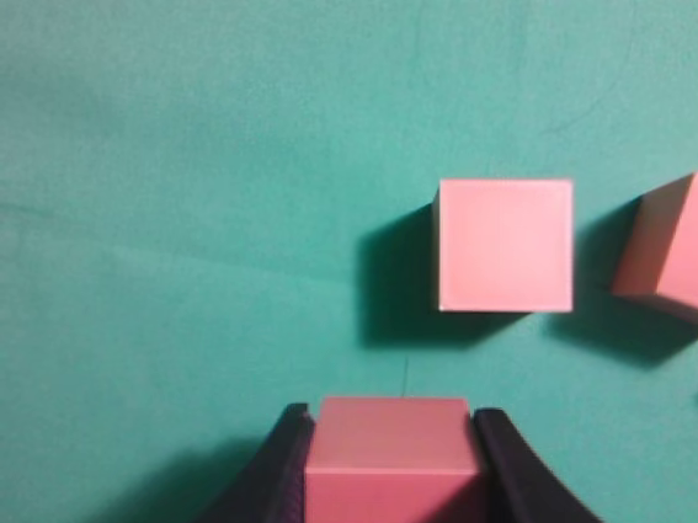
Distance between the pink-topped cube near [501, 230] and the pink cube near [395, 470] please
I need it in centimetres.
6.3 centimetres.
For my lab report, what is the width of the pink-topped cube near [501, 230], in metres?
0.031 metres.
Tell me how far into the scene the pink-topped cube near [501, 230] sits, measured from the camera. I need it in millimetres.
139 millimetres.
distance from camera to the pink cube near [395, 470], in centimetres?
9.7 centimetres.
